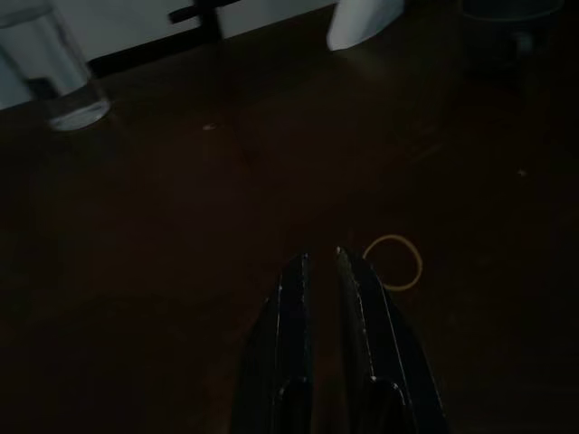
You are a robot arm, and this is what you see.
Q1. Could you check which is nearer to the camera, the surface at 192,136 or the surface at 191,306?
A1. The surface at 191,306

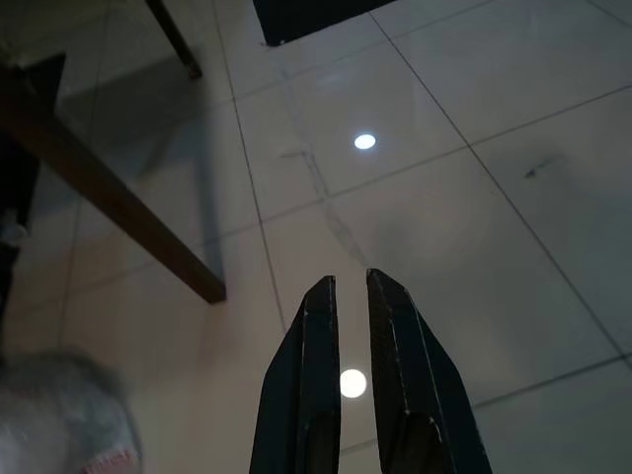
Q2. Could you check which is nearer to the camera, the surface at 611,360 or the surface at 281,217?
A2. The surface at 611,360

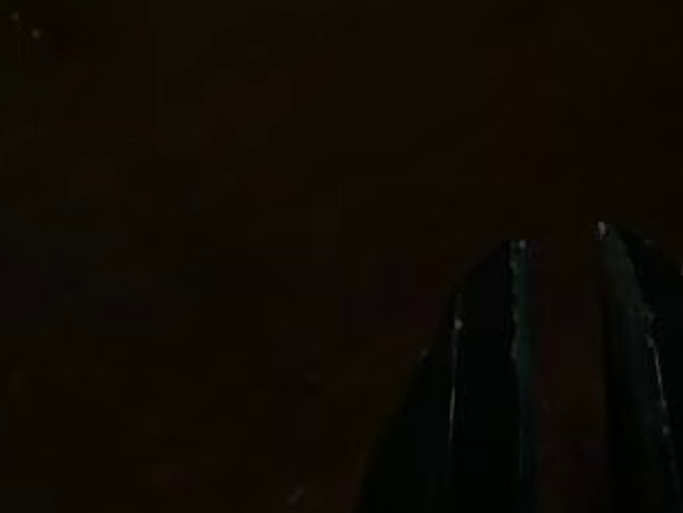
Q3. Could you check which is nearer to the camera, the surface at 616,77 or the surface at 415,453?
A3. The surface at 415,453

